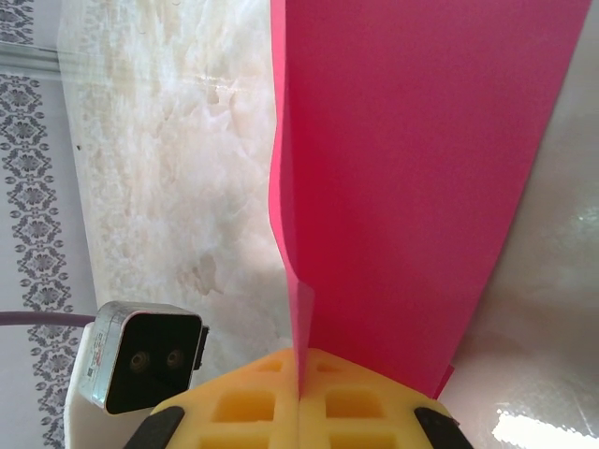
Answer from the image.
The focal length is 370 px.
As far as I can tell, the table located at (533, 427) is 9 centimeters from the camera.
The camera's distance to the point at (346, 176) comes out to 12 centimeters.
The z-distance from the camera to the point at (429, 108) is 10 centimeters.
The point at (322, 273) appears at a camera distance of 13 centimeters.
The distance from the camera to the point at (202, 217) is 23 centimeters.
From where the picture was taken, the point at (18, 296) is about 61 centimeters away.
